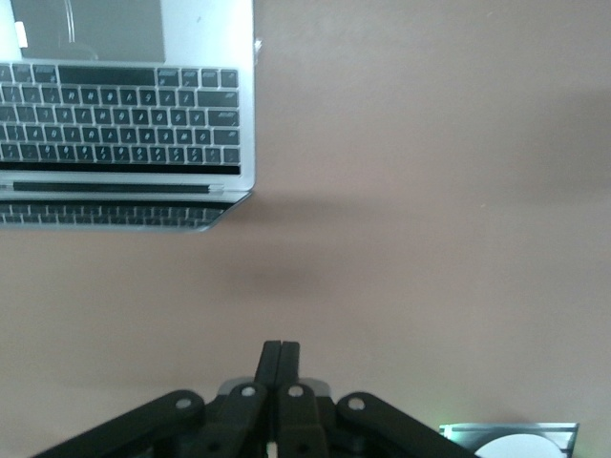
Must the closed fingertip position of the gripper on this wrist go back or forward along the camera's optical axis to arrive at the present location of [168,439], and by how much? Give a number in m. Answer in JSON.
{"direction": "back", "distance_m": 0.063}

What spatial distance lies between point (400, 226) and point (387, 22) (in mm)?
209

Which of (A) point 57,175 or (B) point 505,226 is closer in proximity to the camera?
(A) point 57,175

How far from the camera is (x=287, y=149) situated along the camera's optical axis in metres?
0.389

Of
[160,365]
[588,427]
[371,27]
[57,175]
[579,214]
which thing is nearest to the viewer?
[371,27]

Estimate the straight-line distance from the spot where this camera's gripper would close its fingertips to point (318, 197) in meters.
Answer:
0.260

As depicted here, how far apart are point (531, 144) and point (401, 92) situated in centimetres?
15.3

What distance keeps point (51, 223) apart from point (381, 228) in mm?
312

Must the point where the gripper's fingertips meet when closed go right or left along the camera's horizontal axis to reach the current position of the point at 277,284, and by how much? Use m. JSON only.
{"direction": "left", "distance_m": 0.025}

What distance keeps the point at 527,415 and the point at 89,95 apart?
2.169 feet

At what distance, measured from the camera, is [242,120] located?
1.217 ft

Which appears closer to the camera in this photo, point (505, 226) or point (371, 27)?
point (371, 27)

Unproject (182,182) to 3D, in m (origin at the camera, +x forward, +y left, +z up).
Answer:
(0.389, 0.132, 0.050)

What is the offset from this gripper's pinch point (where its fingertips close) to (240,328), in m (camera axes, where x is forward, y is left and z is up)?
(0.288, 0.072, -0.061)

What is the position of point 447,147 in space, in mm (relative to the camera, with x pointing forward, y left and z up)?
(392, -148, 89)

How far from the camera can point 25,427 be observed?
1.612 ft

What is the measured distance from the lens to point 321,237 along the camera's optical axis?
0.418 meters

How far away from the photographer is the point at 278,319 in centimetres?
44.8

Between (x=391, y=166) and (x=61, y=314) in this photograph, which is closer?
(x=391, y=166)

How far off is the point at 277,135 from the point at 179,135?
99 millimetres

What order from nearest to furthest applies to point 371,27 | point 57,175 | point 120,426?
point 120,426 < point 371,27 < point 57,175

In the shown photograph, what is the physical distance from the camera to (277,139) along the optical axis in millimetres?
386

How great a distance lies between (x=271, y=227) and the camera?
16.31 inches

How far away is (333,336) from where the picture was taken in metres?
0.458

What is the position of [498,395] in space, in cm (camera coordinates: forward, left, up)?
(49.1, -25.6, -22.2)

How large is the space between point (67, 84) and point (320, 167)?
0.859 ft

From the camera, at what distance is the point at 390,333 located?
0.459m
